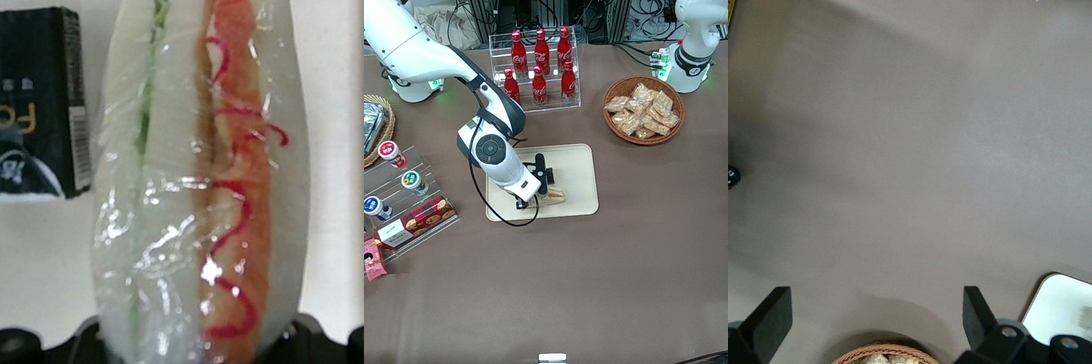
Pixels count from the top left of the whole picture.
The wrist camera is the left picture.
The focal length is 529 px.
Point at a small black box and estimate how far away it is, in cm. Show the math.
Position in the image: (8, 105)
Edge pixels: (2, 12), (15, 197)
Size in the image = sqrt((15 - 2)^2 + (197 - 12)^2) = 185 px
True size ≈ 6.9 cm
Distance from the camera = focal length * true size / size in the image = 529 * 6.9 / 185 = 19.7 cm
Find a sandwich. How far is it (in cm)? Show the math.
Position in the image: (203, 173)
Edge pixels: (94, 165), (309, 172)
Size in the image = sqrt((309 - 94)^2 + (172 - 165)^2) = 215 px
True size ≈ 4.4 cm
Distance from the camera = focal length * true size / size in the image = 529 * 4.4 / 215 = 10.8 cm
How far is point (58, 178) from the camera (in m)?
0.195
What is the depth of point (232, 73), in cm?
10.8
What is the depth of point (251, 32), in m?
0.111
